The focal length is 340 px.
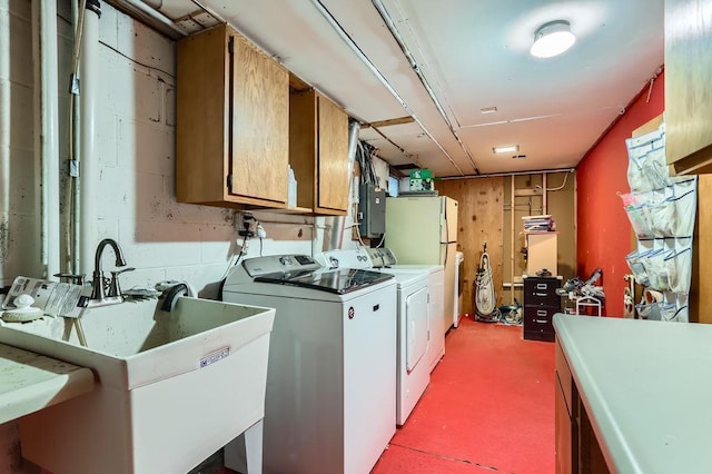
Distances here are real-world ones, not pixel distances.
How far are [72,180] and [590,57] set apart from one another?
2664mm

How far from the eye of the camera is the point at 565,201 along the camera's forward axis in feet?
17.1

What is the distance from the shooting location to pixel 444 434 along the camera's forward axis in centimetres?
218

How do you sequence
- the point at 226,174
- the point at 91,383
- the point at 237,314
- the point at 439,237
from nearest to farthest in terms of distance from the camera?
1. the point at 91,383
2. the point at 237,314
3. the point at 226,174
4. the point at 439,237

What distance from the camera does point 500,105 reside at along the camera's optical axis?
269cm

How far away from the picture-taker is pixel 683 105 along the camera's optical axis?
3.01ft

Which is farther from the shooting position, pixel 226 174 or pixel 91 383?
pixel 226 174

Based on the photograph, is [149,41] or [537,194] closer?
[149,41]

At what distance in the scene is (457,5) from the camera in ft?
5.04

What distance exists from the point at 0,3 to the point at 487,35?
2.01m

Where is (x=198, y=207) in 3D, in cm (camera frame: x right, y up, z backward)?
(-86, 16, -186)

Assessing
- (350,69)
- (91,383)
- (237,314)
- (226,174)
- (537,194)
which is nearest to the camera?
(91,383)

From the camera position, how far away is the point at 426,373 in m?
2.79

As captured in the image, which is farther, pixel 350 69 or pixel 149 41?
pixel 350 69

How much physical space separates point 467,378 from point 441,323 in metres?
0.59

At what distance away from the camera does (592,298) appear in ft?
11.2

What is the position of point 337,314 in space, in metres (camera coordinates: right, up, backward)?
(-0.09, -0.36, -1.59)

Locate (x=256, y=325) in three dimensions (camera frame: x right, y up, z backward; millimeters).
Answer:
(-337, -300, -1153)

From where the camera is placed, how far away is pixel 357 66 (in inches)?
81.6

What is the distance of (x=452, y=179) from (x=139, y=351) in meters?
5.28

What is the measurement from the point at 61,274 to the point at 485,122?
3143 mm

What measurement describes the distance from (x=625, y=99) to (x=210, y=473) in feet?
12.1

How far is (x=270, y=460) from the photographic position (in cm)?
175
